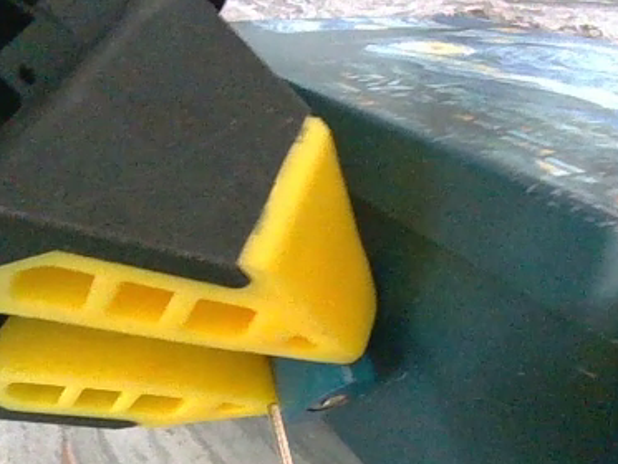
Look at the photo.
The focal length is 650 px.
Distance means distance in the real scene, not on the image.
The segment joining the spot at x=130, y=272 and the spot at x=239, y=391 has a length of 0.050 meters.
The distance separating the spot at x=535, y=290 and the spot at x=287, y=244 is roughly 0.034 meters.
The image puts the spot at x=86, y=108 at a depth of 0.086 meters.
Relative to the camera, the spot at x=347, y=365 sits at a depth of 0.115 meters.
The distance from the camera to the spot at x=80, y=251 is 0.080 meters.
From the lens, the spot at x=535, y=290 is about 0.085 meters away.
